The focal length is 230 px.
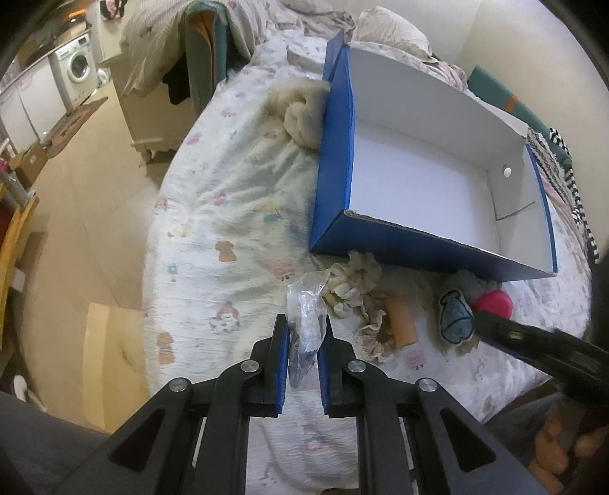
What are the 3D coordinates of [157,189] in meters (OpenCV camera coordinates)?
(-0.602, -0.293, 0.816)

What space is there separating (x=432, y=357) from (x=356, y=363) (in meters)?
0.19

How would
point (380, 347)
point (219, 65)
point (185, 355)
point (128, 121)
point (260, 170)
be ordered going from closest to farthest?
point (185, 355)
point (380, 347)
point (260, 170)
point (219, 65)
point (128, 121)

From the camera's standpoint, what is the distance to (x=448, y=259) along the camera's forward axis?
196mm

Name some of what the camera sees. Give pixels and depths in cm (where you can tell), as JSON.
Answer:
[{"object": "blue fish toy", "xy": [455, 316], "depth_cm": 21.0}, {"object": "floor", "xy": [83, 213]}, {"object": "pink ball", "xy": [495, 302], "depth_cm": 19.1}, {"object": "orange roll", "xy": [401, 320], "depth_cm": 20.4}, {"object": "washing machine", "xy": [76, 72]}, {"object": "empty blue box", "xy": [334, 198]}]

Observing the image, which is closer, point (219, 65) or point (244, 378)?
point (244, 378)

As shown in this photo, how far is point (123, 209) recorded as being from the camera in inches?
30.02

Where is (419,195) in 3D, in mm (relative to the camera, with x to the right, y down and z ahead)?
(163, -88, 289)

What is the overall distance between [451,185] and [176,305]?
403 millimetres

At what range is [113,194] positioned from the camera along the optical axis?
0.78 metres

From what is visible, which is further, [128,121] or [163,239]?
[128,121]

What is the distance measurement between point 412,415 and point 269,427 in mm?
149

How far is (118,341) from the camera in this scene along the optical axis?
43.4 cm

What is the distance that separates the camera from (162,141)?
29.73 inches

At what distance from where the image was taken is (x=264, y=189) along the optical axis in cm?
27.2

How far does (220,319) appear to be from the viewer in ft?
0.65

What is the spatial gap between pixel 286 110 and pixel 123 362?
63.8 cm

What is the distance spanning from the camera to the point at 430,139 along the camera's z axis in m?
0.30
